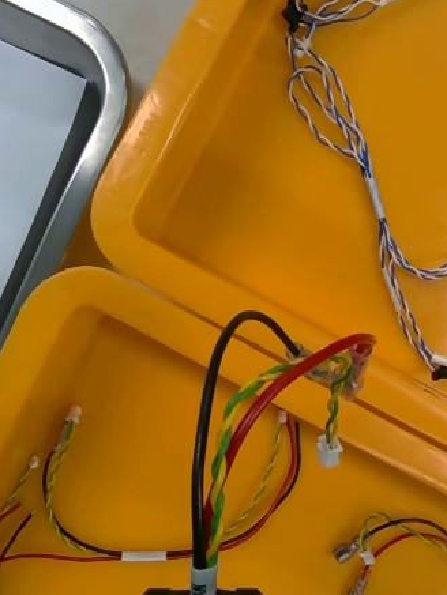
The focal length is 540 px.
What depth would a depth sensor at the camera report for pixel x=318, y=145?

0.268 metres

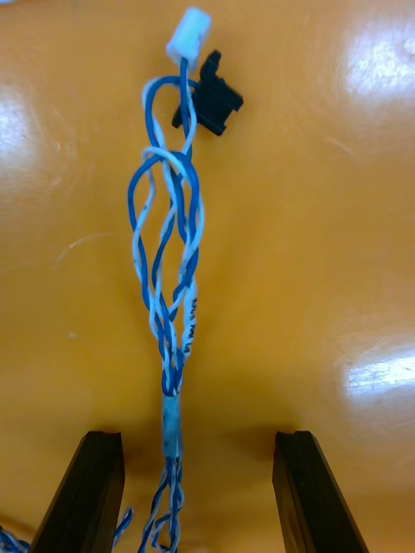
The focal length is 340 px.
What depth would a depth sensor at the camera report for pixel x=324, y=45?

0.067 metres

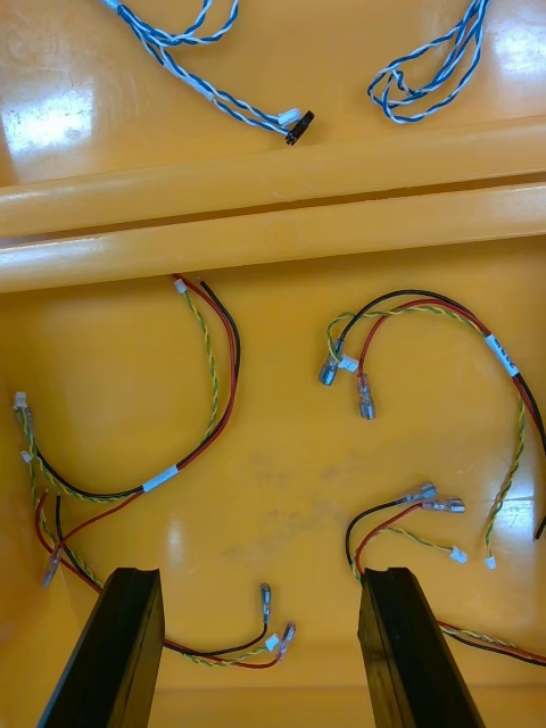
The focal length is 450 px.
What depth would a depth sensor at the camera report for pixel x=313, y=689?

0.279 metres

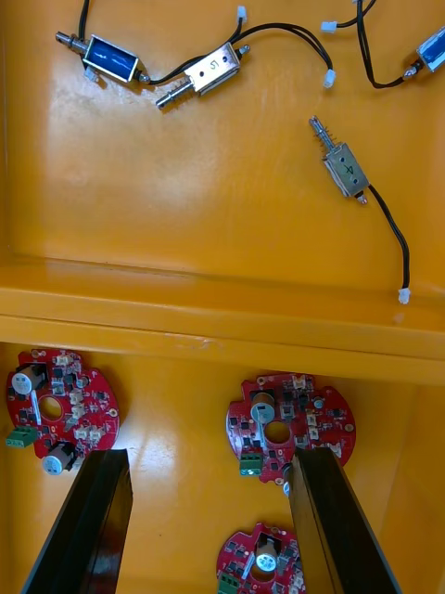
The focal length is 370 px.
What depth would a depth sensor at the camera report for pixel x=393, y=513?

0.274 metres

